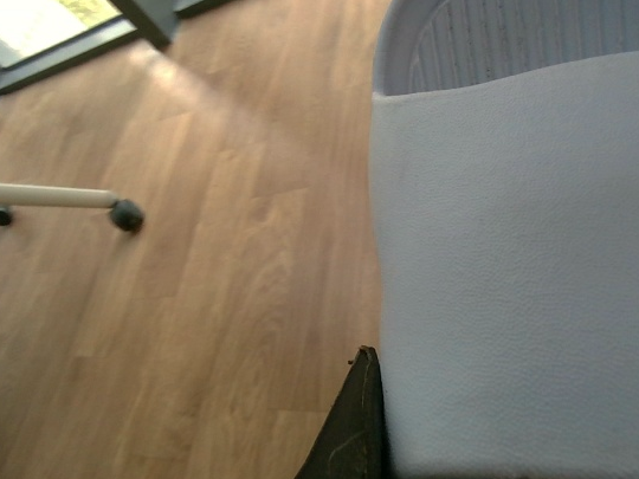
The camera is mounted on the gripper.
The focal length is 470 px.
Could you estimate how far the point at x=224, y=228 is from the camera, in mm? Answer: 789 millimetres
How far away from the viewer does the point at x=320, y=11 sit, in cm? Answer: 98 centimetres
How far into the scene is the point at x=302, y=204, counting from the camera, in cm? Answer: 73 centimetres
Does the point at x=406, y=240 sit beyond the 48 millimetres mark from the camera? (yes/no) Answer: yes
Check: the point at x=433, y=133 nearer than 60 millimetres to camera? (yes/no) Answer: no
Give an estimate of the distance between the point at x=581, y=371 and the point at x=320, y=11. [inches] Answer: 41 inches
